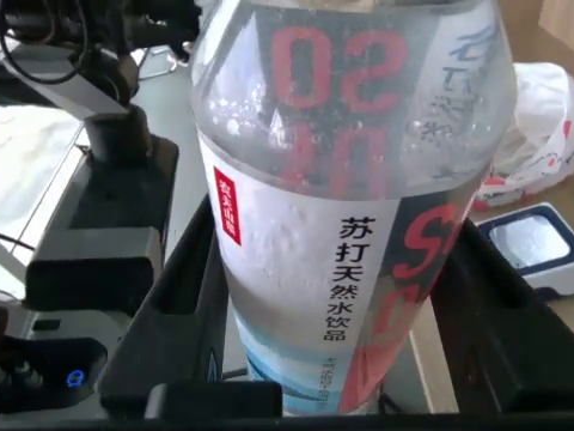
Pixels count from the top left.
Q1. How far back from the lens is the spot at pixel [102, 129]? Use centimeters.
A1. about 53.2cm

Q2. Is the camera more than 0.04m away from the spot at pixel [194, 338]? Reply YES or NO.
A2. YES

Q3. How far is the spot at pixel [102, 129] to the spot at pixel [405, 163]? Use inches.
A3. about 21.8in

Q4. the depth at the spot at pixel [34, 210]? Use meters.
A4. about 2.468m

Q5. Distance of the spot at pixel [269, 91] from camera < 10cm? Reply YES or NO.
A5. YES

